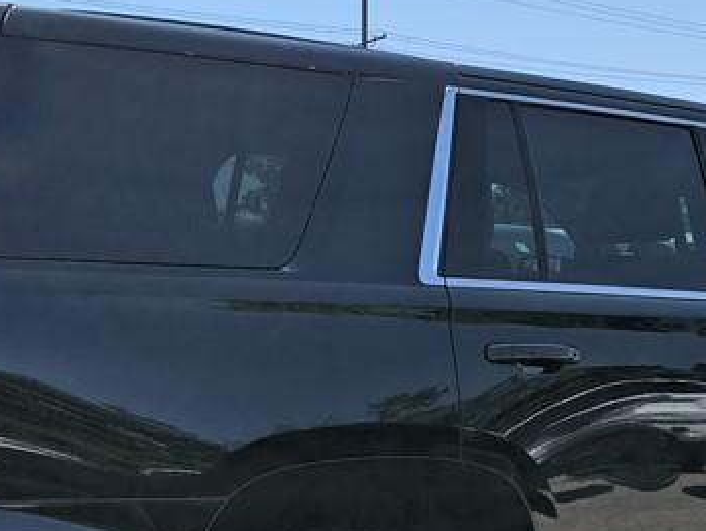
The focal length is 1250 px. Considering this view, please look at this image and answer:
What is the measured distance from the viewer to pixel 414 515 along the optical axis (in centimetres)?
303

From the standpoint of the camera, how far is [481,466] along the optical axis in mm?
2954

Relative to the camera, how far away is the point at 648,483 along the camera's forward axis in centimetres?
316

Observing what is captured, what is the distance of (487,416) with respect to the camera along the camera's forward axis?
2.95m

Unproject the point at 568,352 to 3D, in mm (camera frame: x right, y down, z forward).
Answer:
(541, 219, 3095)

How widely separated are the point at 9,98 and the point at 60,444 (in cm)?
74

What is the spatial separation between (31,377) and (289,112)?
92cm

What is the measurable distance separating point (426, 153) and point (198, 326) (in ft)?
2.70

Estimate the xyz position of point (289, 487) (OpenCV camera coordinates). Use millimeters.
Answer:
(-142, 500, 2793)

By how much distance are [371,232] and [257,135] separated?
13.7 inches

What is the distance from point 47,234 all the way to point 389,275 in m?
0.79

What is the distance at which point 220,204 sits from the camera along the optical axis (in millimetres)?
2865

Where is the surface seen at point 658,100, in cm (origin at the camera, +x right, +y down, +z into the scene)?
(90, -48, 367)

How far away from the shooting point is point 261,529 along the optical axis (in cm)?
283

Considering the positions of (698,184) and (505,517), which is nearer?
(505,517)

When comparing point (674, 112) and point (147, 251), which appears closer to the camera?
point (147, 251)

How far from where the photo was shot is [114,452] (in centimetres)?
257

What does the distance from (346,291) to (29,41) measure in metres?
0.87

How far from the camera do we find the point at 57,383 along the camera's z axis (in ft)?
8.33

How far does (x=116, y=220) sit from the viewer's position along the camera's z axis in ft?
8.94

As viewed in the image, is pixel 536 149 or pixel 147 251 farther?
pixel 536 149
